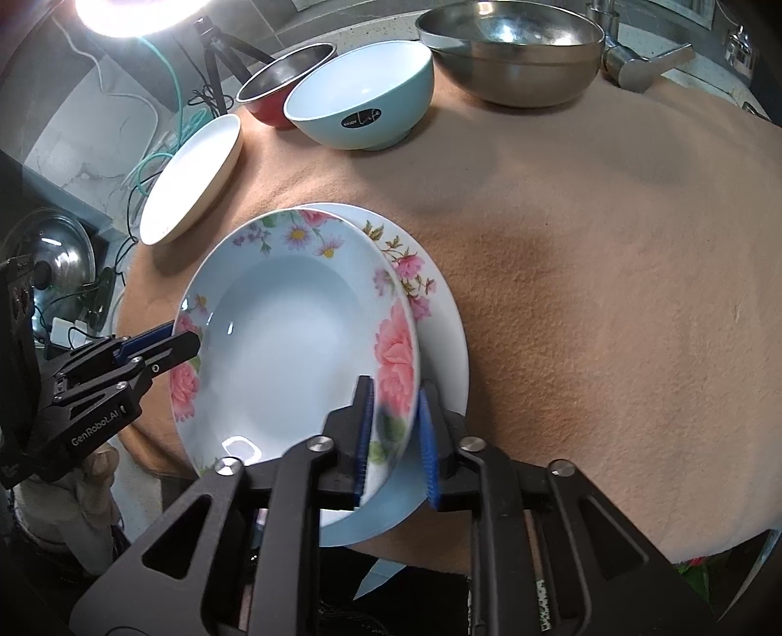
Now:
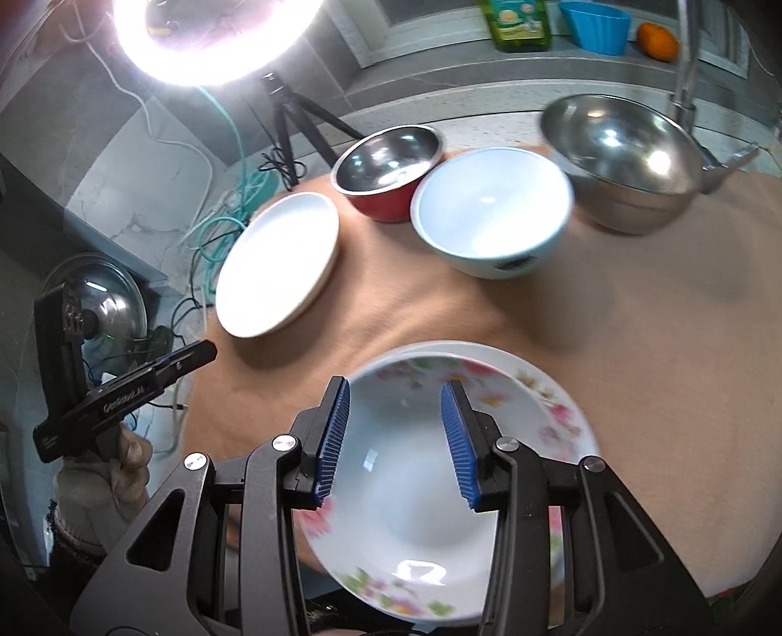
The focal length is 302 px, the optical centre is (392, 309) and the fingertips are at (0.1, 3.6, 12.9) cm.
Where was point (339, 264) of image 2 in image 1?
[239, 170]
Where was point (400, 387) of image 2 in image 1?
[253, 254]
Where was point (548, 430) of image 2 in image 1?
[382, 275]
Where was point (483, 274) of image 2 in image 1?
[345, 144]
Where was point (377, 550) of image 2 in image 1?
[233, 431]
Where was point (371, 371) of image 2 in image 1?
[228, 240]
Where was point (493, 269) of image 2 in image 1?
[344, 130]
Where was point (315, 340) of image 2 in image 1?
[213, 238]
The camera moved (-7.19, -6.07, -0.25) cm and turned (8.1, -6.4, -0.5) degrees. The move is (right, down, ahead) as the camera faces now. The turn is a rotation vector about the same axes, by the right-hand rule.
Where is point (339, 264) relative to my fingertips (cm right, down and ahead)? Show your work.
Match in image 1: (239, 170)
Lens distortion: too large to triangulate
Depth by eye ≈ 29.3 cm
Right of the camera = (x - centre x) · depth / focal length = (339 - 392) · 29.3 / 302 = -5.1 cm
Down from the camera = (y - centre y) · depth / focal length = (264 - 309) · 29.3 / 302 = -4.4 cm
From the fingertips = (right, down, depth) - fingertips = (-5.1, -4.4, 29.3) - (0.1, 3.6, 12.9) = (-5.2, -8.0, 16.4) cm
Between the fingers? no
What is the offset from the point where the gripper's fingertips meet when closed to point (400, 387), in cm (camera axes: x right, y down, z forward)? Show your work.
Match in image 1: (253, 254)
Lens distortion: too large to triangulate
Depth by eye ≈ 19.0 cm
Right of the camera = (x - centre x) · depth / focal length = (400 - 392) · 19.0 / 302 = 0.5 cm
Down from the camera = (y - centre y) · depth / focal length = (387 - 309) · 19.0 / 302 = 4.9 cm
From the fingertips = (right, down, depth) - fingertips = (0.5, 4.9, 19.0) - (0.1, 3.6, 12.9) = (0.4, 1.3, 6.1) cm
Between the fingers? no
